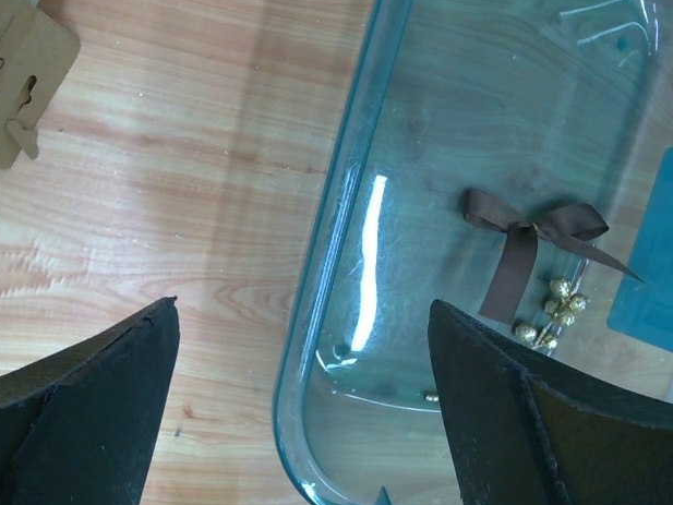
Q: If each half of the frame held a separate inventory, which half's inventory, left or right, would be missing the brown ribbon bow at (568, 226)?
A: Left.
Q: Would the brown ribbon bow at (568, 226) have to move leftward in the picture to reach its centre?
A: Yes.
Q: If a vertical line through the gripper splits the frame and I delete the piece lacking the gold glitter ball at (559, 284), is it the right or left piece that gets deleted?
A: Left.
Q: To bring the gold glitter ball at (559, 284) within the gripper's grasp, should the gripper travel toward the camera image's right side?
A: Yes.
